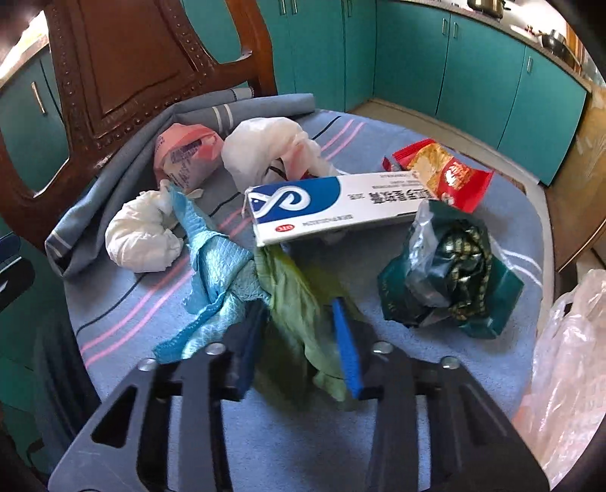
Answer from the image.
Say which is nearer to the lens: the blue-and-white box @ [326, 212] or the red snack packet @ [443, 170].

the blue-and-white box

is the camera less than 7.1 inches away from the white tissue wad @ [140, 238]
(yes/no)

yes

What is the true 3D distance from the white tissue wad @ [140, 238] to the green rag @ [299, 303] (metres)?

0.121 metres

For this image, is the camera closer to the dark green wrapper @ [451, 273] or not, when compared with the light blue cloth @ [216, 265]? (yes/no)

yes

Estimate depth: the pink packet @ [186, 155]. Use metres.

0.187 metres

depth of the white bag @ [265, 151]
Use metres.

0.138 metres

